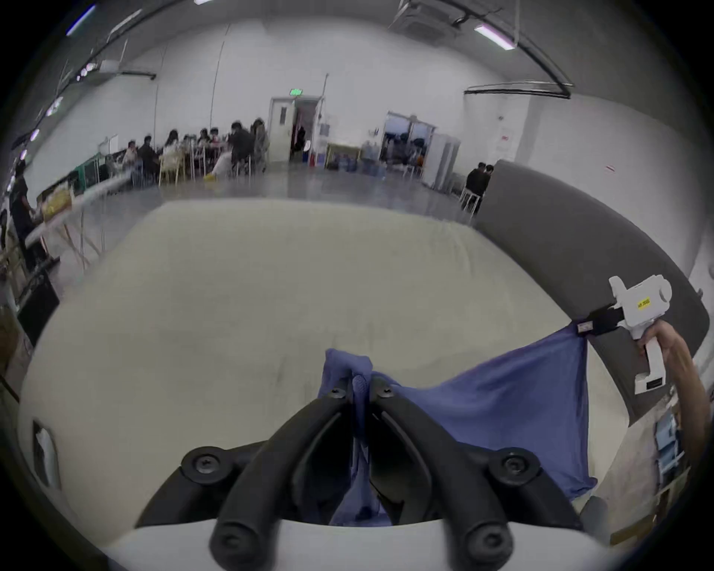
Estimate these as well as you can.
Input: The spot at (x=458, y=186) is how far from the camera?
a) 1317.9 centimeters
b) 615.5 centimeters
c) 2821.9 centimeters
Output: b) 615.5 centimeters
Input: The spot at (x=366, y=157) is how far from the camera?
a) 289.6 centimeters
b) 538.7 centimeters
c) 155.7 centimeters
Output: b) 538.7 centimeters
Input: The spot at (x=349, y=345) is how far from the camera?
a) 20.3 centimeters
b) 39.5 centimeters
c) 10.4 centimeters
d) 5.4 centimeters
Output: b) 39.5 centimeters
Input: The spot at (x=304, y=125) is how far from the camera?
a) 939.0 centimeters
b) 501.5 centimeters
Output: b) 501.5 centimeters
Input: The spot at (x=368, y=276) is how far from the camera?
a) 31.5 centimeters
b) 58.8 centimeters
c) 109.7 centimeters
Output: b) 58.8 centimeters
Input: The spot at (x=372, y=241) is how far from the camera?
a) 77.4 centimeters
b) 35.8 centimeters
Output: a) 77.4 centimeters
